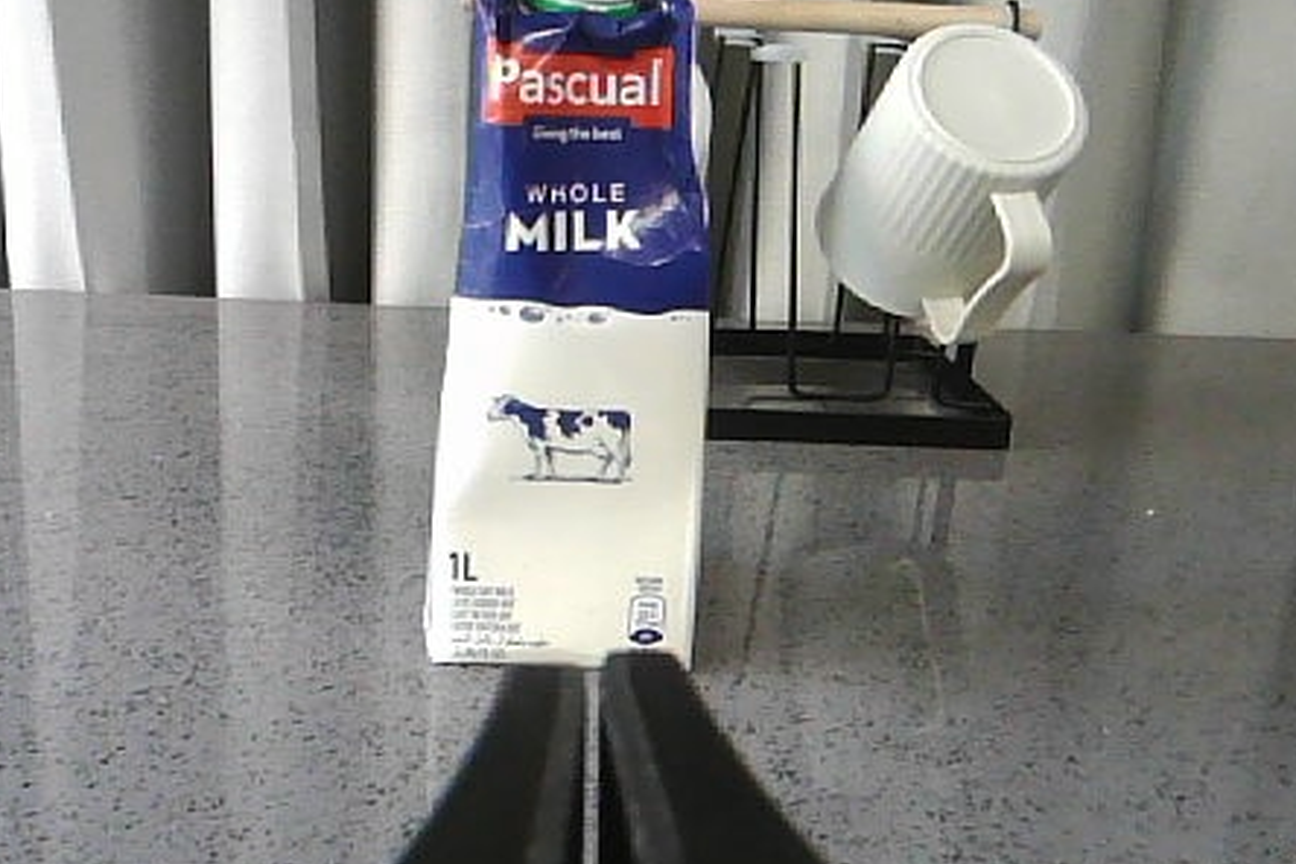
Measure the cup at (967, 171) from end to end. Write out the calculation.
Real size: about 11.7 cm
Edges: (888, 310), (1038, 50)
Size in pixels = sqrt((1038 - 888)^2 + (310 - 50)^2) = 300 px
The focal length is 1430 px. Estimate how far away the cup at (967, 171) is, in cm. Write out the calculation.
Distance = focal length * real size / size in pixels = 1430 * 11.7 / 300 = 55.8 cm
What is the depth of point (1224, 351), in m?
0.780
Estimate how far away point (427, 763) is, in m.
0.357
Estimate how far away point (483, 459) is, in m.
0.374
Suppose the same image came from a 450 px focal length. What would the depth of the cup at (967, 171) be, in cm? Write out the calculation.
Distance = focal length * real size / size in pixels = 450 * 11.7 / 300 = 17.6 cm
